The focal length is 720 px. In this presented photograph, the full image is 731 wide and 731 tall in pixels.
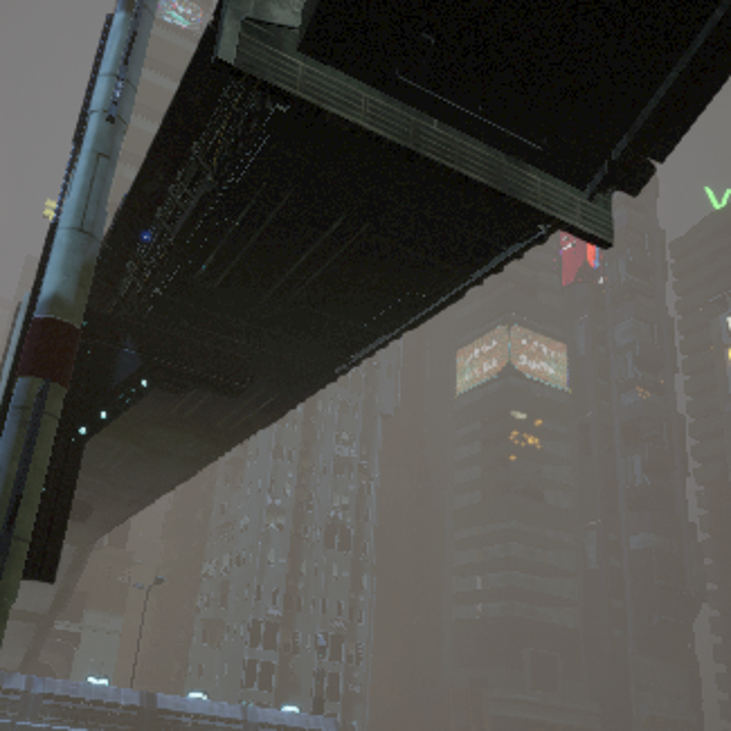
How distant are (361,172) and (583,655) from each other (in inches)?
2866

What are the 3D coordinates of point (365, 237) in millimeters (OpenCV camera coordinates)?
(-93, -1799, 10730)

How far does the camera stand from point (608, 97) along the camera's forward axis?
9.50 metres

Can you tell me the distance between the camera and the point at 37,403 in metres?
10.3

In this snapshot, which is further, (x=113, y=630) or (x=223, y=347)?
(x=113, y=630)

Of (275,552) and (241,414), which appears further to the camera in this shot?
(275,552)

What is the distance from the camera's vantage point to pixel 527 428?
3128 inches

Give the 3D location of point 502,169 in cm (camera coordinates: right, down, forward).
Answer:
(156, -232, 943)

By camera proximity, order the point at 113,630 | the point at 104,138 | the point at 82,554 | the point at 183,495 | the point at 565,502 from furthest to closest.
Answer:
the point at 565,502, the point at 183,495, the point at 113,630, the point at 82,554, the point at 104,138

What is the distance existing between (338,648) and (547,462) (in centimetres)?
3298

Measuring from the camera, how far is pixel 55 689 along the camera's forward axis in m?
32.8

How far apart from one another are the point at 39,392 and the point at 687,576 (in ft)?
251

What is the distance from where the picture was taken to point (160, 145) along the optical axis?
10219mm

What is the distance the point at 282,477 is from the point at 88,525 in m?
32.0

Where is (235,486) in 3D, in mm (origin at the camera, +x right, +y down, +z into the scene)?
(-12936, 11949, 68110)

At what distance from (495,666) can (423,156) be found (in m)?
68.6

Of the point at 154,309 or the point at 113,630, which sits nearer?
the point at 154,309

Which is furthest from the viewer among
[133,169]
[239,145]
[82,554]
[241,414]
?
[133,169]

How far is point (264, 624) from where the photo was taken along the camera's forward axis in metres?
54.2

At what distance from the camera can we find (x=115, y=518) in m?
26.9

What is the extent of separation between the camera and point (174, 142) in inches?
400

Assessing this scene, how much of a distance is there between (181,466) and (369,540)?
4585 centimetres

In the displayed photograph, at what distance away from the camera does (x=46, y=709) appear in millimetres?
31994
